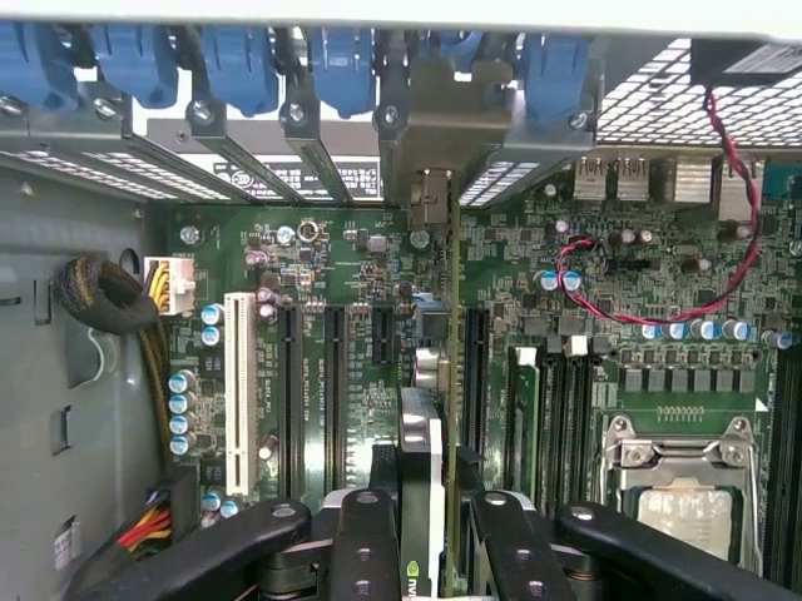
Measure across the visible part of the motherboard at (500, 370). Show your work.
Real size ≈ 27.2 cm
Edges: (175, 374), (779, 367)
Apparent size = √((779 − 175)² + (374 − 367)²) = 604 px
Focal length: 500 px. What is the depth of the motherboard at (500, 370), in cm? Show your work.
Distance from the camera = focal length × real size / apparent size = 500 × 27.2 / 604 = 22.5 cm
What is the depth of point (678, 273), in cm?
22.0
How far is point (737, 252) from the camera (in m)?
0.220
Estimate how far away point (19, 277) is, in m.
0.141
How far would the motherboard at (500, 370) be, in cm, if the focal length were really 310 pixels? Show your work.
Distance from the camera = focal length × real size / apparent size = 310 × 27.2 / 604 = 14.0 cm
